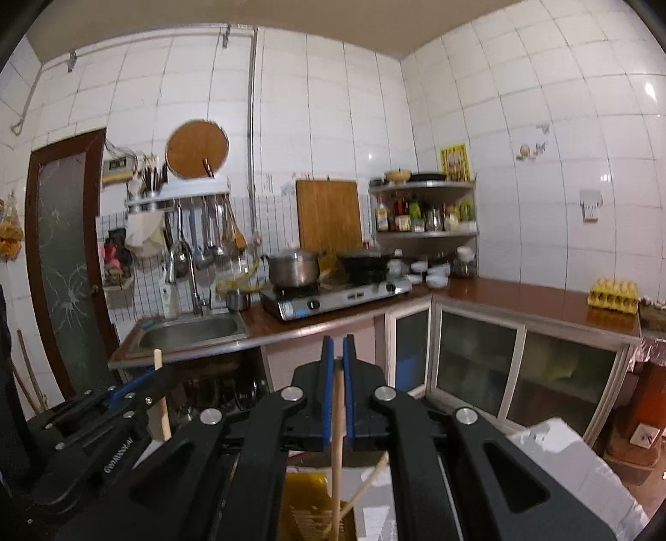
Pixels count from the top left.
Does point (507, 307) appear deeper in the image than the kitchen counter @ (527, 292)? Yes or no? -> No.
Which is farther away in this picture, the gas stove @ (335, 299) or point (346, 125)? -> Point (346, 125).
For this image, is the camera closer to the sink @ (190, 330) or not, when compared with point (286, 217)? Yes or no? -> Yes.
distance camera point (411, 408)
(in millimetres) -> 70 millimetres.
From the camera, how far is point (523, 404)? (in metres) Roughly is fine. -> 0.90 metres.
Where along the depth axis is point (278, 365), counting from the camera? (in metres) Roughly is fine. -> 1.00 metres.
